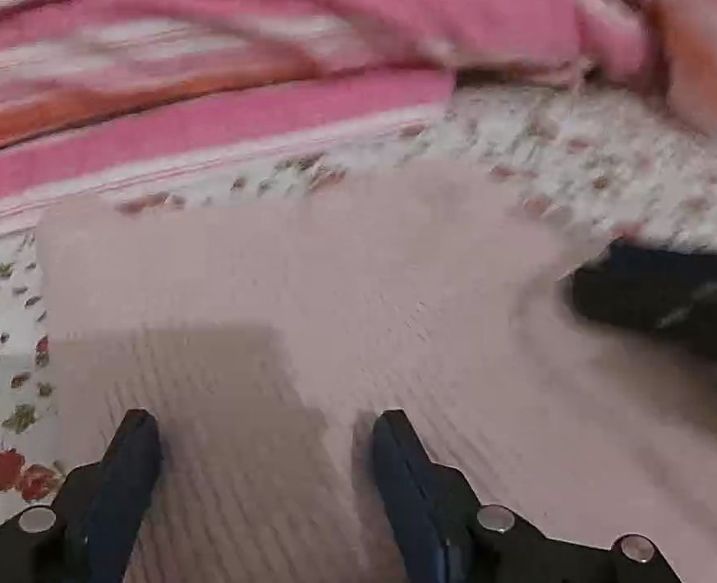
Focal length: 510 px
How far back from the lens is the spot at pixel (660, 197)?
Approximately 12.7 inches
How far back from the lens is the spot at pixel (677, 451)?
Approximately 4.8 inches
How far back from the lens is the spot at pixel (633, 490)?
Approximately 4.5 inches
